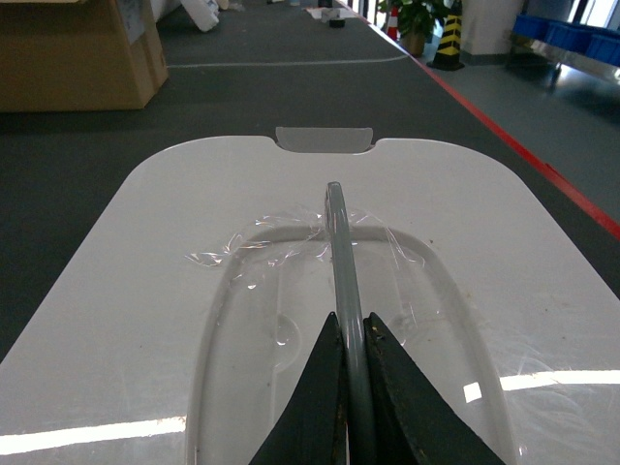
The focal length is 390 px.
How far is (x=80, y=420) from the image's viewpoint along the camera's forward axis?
11.4 centimetres

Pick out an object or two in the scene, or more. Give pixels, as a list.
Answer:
- brown cardboard carton (73, 53)

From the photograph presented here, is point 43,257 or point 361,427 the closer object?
point 361,427

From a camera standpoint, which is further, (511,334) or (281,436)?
(511,334)

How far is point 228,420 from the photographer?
0.384 ft

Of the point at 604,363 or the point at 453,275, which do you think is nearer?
the point at 604,363

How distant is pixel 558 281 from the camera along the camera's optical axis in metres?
0.16

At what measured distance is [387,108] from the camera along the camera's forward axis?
0.94m

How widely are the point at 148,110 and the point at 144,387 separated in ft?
3.06

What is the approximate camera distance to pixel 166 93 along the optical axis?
3.314 ft

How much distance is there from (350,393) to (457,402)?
6.0cm

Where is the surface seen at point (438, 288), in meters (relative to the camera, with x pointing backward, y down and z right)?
(-0.161, 0.019, 0.049)

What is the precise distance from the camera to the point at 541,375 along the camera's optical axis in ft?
0.42

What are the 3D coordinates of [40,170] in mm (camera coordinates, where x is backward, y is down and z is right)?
(-694, -128, -496)

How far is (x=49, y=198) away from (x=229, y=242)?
1.954ft

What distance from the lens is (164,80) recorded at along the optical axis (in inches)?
42.59

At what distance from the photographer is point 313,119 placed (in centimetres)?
88.7

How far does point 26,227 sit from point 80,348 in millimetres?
548
